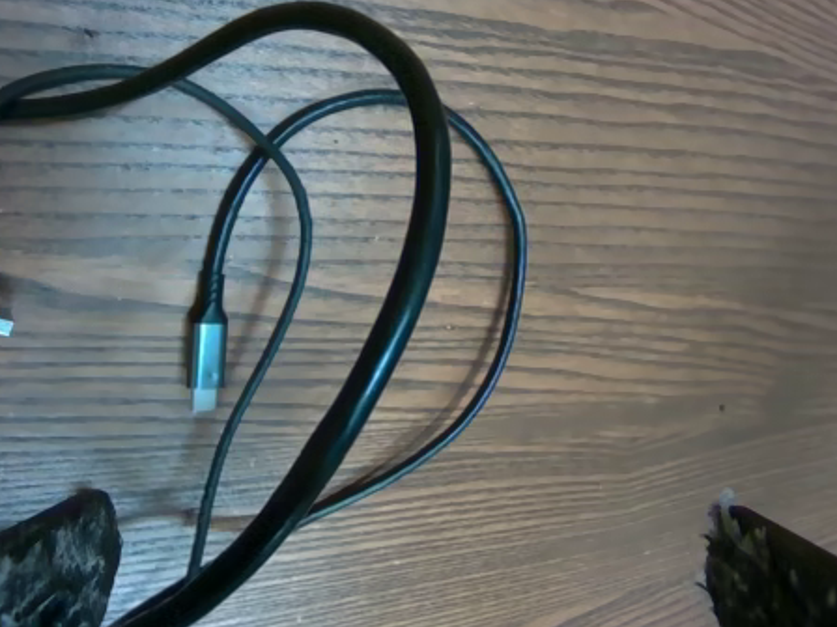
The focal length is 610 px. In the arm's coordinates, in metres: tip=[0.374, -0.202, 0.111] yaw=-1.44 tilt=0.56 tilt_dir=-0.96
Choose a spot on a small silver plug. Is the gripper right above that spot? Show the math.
Small silver plug: pixel (206, 355)
Spot straight below the gripper: (239, 353)
Offset right in the picture ≈ -0.011 m
Offset up in the picture ≈ 0.002 m
Picture right, in the arm's axes = (cos(yaw), sin(yaw)) = (cos(-1.44), sin(-1.44)) = (0.130, -0.991)
Picture up, in the arm's axes = (-sin(yaw), cos(yaw)) = (0.991, 0.130)
Move = offset right · picture right + offset up · picture up = -0.011 · (0.130, -0.991) + 0.002 · (0.991, 0.130) = (0.001, 0.011) m
Goal = tip + move = (0.374, -0.202) + (0.001, 0.011) = (0.375, -0.191) m
Length of the move = √(0.001² + 0.011²) = 0.011 m
Lined up (within 0.02 m)? 0.011 < 0.02, so yes
